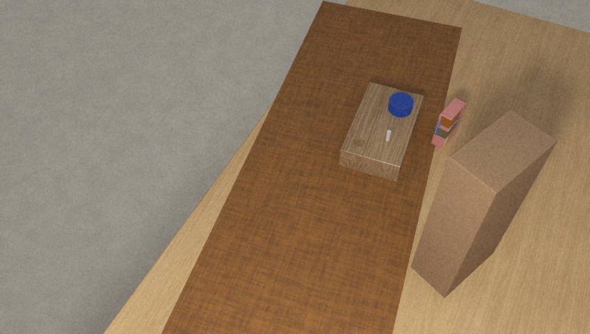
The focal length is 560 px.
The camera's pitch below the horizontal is 53°.
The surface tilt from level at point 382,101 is 0°.
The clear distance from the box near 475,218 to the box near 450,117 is 11.1 centimetres.
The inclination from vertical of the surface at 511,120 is 90°.
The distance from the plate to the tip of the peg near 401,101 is 1.4 centimetres.
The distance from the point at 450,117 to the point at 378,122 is 8.6 centimetres.
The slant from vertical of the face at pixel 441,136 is 0°.
